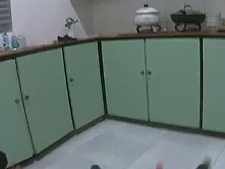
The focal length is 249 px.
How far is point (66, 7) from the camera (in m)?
2.355
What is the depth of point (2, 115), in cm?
139.0
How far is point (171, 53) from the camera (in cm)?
182.7
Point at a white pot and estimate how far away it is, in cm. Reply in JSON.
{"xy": [147, 16], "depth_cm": 204.6}
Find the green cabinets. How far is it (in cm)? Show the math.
Pixel: (180, 85)
Opposite edges: (172, 38), (173, 125)
Apparent size = sqrt((173 - 172)^2 + (125 - 38)^2) = 87 px
True size ≈ 69.1 cm
Depth = focal length * true size / apparent size = 249 * 69.1 / 87 = 197.8 cm
